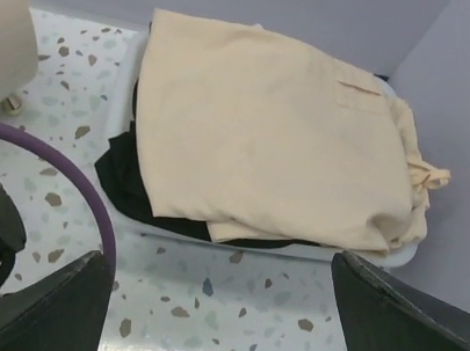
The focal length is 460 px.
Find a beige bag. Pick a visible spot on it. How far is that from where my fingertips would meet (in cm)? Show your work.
Where the fingertips would meet: at (219, 259), depth ≈ 14.9 cm
Beige bag: at (273, 128), depth ≈ 44.9 cm
Ahead = object depth - fingertip depth = 44.9 - 14.9 = 30.0 cm
Right of the fingertips ≈ 5.0 cm
Down from the fingertips ≈ -9.3 cm
Straight-line distance = sqrt(ahead^2 + right^2 + down^2) = sqrt(30.0^2 + 5.0^2 + (-9.3)^2) = 31.8 cm
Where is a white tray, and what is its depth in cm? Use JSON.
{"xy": [402, 255], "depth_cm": 48.0}
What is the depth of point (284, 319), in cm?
53.7
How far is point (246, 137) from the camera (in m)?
0.438
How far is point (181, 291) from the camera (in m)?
0.525
